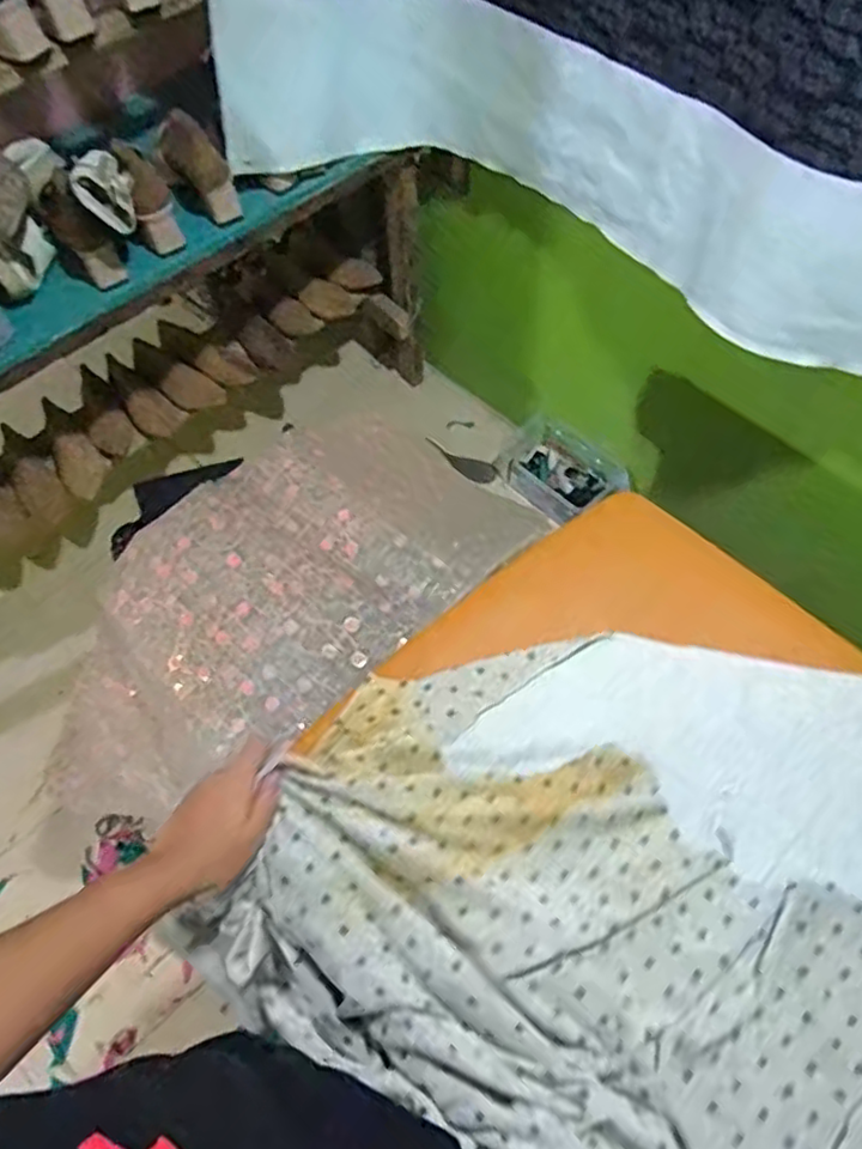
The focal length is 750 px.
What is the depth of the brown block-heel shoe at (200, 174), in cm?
114.9
